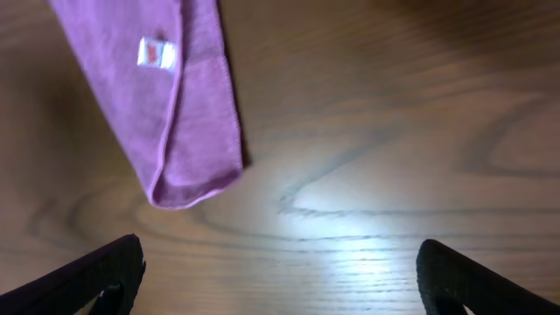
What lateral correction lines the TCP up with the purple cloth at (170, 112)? 3.8 inches left
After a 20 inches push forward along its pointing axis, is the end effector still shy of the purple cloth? no
